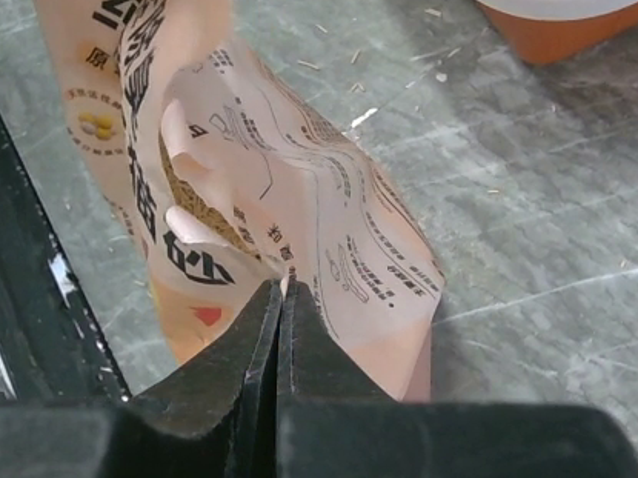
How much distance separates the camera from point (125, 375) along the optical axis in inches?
13.80

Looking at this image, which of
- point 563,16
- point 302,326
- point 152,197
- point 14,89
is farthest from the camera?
point 14,89

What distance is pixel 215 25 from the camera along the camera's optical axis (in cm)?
14.1

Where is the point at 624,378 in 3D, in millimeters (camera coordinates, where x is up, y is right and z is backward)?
(-65, 143, -286)

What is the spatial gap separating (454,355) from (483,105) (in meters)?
0.14

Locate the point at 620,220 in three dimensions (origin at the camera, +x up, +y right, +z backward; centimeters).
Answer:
(1.0, 15.3, -30.8)

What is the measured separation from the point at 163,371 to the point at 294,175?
0.691 feet

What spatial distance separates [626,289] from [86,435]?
31.1 centimetres

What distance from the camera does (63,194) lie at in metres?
0.40

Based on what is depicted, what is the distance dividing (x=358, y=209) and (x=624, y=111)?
20.1 cm

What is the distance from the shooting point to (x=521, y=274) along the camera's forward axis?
31.2cm

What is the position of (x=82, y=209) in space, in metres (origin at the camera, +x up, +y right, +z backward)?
(0.019, -0.157, -0.396)

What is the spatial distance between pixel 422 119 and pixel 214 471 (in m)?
0.33

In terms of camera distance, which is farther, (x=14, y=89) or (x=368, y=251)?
(x=14, y=89)

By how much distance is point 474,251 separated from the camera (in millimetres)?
322

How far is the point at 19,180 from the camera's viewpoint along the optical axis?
41.6cm

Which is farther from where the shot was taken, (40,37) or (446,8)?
(40,37)

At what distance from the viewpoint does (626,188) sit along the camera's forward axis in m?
0.31

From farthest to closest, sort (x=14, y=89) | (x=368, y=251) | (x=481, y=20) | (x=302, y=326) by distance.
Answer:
(x=14, y=89) > (x=481, y=20) > (x=368, y=251) > (x=302, y=326)

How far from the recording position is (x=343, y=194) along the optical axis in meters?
0.20

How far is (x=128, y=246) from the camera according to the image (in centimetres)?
37.8

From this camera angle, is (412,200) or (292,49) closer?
(412,200)

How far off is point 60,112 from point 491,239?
31.0 centimetres
